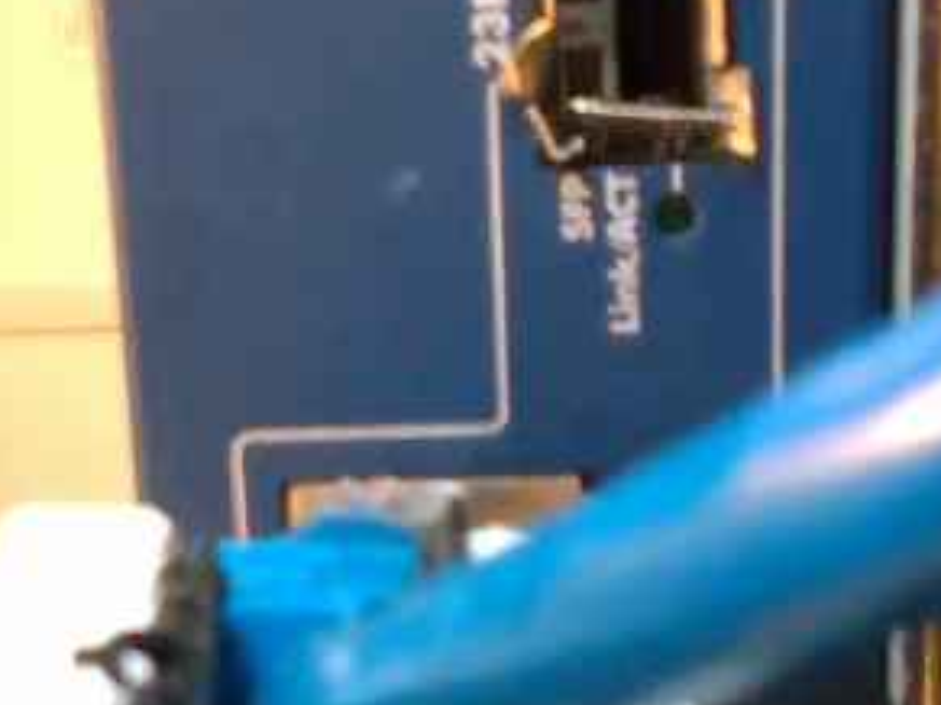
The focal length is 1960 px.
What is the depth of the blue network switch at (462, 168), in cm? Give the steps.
Physical size ≈ 4.3 cm
Edge pixels: (118, 168), (890, 168)
Apparent size = 890 − 118 = 772 px
Depth = focal length × physical size / apparent size = 1960 × 4.3 / 772 = 10.9 cm
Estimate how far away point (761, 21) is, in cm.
10.5
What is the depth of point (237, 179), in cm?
11.1
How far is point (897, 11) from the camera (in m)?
0.104
